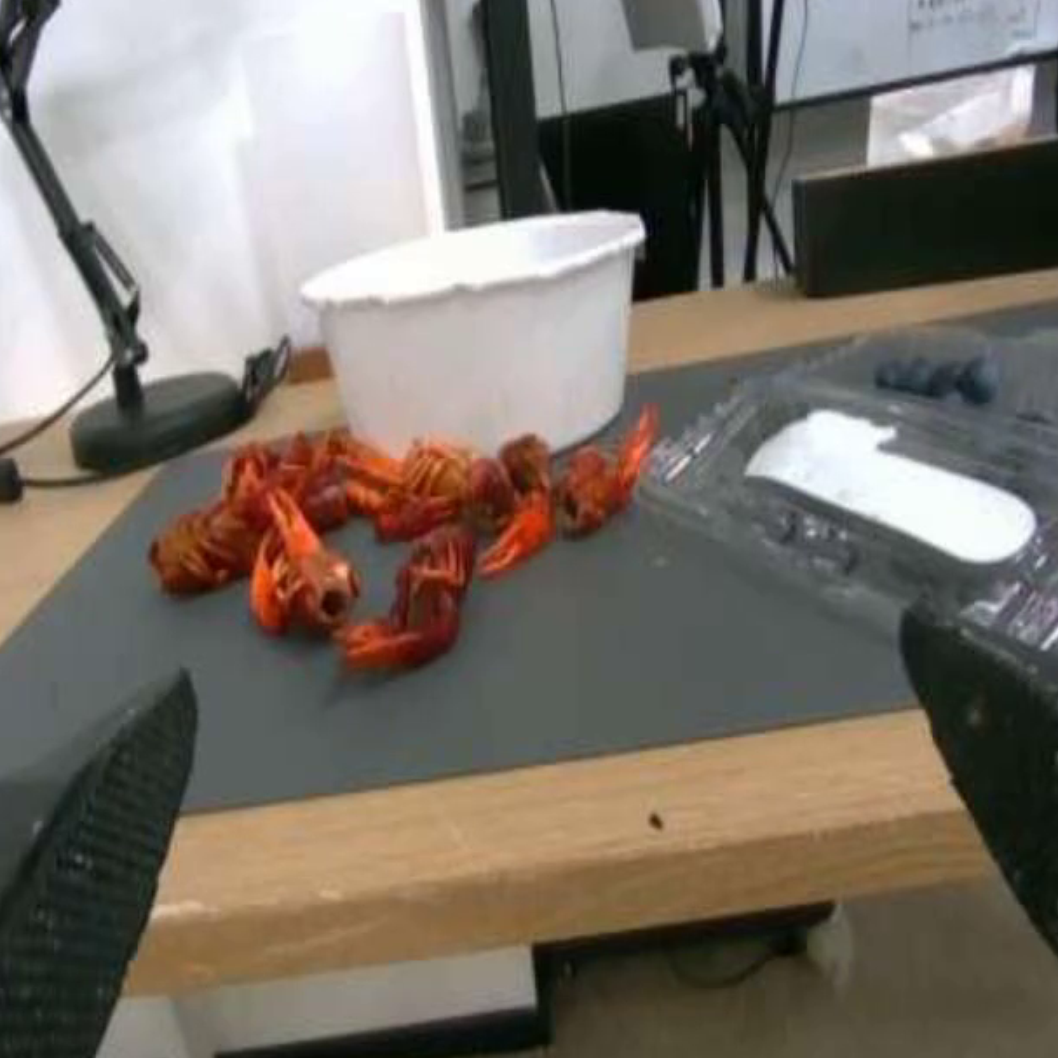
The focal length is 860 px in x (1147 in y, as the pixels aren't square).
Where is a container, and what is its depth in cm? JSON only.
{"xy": [481, 337], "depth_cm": 47.7}
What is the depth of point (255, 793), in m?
0.302
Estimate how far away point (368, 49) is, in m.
0.743
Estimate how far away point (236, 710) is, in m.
0.349
